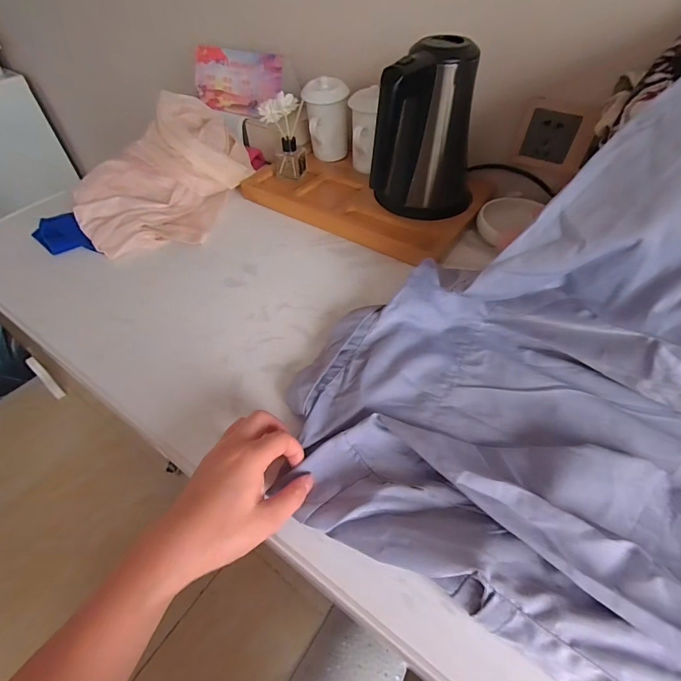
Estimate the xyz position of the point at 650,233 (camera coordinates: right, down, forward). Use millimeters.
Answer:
(217, -75, 258)

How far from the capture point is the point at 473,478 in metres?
0.286

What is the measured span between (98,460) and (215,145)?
1.018 m

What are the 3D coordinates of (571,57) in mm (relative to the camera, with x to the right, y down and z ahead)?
(343, -419, 545)

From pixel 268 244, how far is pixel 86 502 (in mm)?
1050

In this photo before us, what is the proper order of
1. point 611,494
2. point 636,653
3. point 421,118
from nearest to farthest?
1. point 636,653
2. point 611,494
3. point 421,118

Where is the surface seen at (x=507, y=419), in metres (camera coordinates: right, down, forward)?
(0.164, 0.077, 0.362)

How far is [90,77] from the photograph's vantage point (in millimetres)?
1351

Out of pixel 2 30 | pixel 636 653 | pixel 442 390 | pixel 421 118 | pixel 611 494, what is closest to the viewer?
pixel 636 653

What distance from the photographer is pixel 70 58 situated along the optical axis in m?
1.280

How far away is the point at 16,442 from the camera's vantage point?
3.779 feet

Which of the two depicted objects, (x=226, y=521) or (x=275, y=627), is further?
(x=275, y=627)

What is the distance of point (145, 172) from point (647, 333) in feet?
2.177

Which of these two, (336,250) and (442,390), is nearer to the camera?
(442,390)

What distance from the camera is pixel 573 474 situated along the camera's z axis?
301 millimetres

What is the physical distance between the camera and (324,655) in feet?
1.488

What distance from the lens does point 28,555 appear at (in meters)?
1.021

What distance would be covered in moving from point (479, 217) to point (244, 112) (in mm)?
486

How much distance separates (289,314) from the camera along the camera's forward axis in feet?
1.538

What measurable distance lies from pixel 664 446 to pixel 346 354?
0.309m

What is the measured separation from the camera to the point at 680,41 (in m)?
0.361

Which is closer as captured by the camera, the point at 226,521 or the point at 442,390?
the point at 226,521

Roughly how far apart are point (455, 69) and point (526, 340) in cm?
34.1
